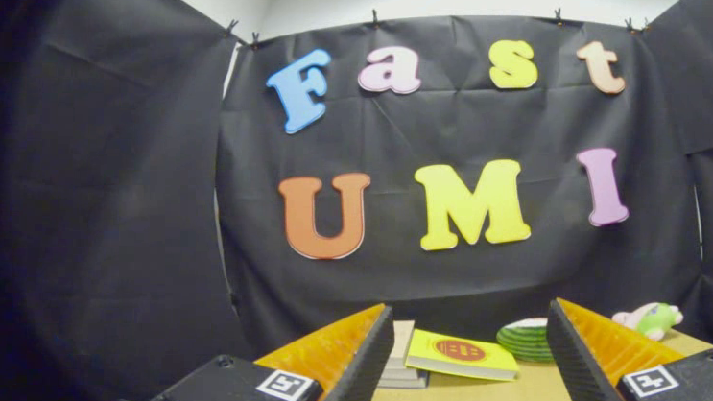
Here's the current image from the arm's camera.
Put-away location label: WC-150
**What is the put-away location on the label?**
WC-150

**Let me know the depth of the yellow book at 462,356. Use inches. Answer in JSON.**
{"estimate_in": 24.9}

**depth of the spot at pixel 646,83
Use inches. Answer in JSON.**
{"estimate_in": 31.8}

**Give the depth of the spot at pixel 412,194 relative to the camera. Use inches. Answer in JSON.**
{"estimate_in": 41.1}

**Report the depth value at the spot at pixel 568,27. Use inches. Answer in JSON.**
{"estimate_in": 38.9}

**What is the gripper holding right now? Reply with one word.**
Nothing

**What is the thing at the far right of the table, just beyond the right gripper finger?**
It looks like a soft toy in pink, white and green.

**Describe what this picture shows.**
Two orange and black gripper fingers point toward a table with books and a few other items, in front of a black cloth backdrop with colourful letters on it.

